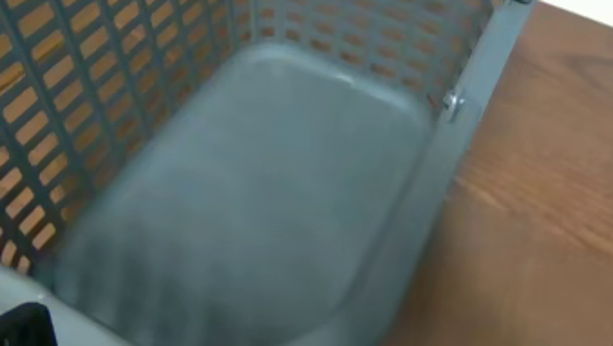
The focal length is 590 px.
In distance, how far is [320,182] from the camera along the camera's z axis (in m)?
0.543

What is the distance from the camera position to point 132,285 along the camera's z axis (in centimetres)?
47.8

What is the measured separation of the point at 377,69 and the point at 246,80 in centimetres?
13.6

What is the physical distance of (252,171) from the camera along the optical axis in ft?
1.794

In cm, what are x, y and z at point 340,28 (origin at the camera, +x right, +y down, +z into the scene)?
(3.5, -14.7, 58.8)

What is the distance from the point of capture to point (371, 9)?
552 mm

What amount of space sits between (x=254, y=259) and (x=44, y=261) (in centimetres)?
16.7

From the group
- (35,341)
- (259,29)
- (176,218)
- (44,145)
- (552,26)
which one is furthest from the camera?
(552,26)

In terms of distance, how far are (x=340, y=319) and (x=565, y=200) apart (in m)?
0.433

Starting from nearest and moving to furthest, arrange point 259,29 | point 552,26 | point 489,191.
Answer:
point 489,191 → point 259,29 → point 552,26

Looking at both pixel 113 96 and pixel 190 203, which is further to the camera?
pixel 190 203

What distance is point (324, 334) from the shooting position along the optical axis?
196 mm

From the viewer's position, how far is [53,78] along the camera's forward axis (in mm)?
428

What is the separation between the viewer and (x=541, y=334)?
1.581 ft

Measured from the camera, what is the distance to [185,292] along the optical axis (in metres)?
0.478

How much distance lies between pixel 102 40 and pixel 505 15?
11.96 inches

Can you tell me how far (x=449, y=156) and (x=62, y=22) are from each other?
11.53 inches

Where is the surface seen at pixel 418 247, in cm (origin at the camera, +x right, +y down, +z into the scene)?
(4.2, 2.7, 22.1)

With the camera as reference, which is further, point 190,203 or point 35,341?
point 190,203

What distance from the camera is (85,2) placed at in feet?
1.358

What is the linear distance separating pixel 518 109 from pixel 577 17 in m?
0.202

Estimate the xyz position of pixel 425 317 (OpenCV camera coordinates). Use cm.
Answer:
(9.8, 11.8, 48.7)

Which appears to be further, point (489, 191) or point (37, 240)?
point (489, 191)
